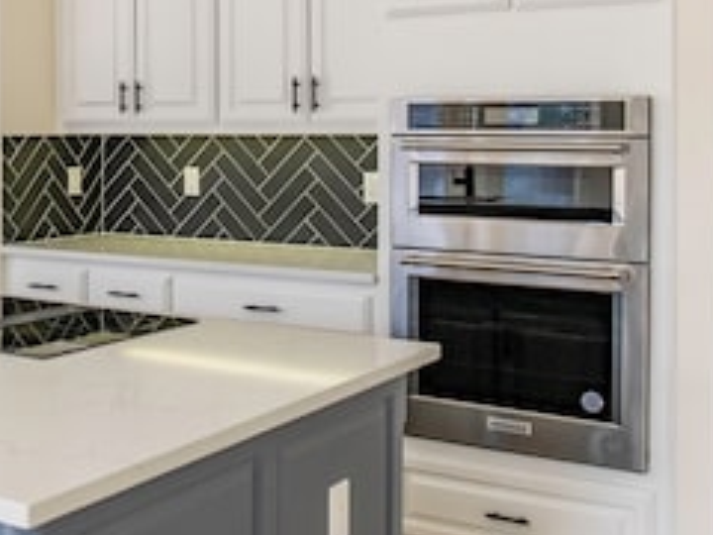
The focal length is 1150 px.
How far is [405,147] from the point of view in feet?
11.5

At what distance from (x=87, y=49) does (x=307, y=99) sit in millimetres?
999

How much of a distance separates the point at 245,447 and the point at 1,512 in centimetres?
58

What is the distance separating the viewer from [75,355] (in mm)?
2244

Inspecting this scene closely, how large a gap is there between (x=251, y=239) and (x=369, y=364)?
241cm

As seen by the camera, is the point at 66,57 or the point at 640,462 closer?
the point at 640,462

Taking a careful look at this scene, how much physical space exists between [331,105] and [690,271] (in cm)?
138

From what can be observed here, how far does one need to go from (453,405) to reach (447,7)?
3.90ft

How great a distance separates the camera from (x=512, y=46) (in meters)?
3.42

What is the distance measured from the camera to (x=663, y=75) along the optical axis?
10.6 feet

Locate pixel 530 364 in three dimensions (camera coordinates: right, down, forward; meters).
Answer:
(0.48, 0.27, 3.46)

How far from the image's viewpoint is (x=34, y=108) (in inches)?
175

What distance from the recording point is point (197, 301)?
4035mm

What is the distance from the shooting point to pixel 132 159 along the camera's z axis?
16.0 feet

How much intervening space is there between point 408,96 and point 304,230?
1082 millimetres

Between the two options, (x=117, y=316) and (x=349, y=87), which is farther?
(x=349, y=87)

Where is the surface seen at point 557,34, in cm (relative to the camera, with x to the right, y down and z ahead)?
(56, -67, 336)

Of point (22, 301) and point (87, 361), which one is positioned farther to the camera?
point (22, 301)

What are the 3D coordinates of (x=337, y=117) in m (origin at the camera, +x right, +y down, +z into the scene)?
(-0.07, -0.53, 4.06)

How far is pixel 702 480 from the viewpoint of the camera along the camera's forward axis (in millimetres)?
3311

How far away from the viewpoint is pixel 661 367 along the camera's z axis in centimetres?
333

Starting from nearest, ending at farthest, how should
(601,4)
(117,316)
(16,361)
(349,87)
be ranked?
(16,361) → (117,316) → (601,4) → (349,87)

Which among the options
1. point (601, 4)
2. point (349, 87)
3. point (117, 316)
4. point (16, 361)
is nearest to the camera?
point (16, 361)
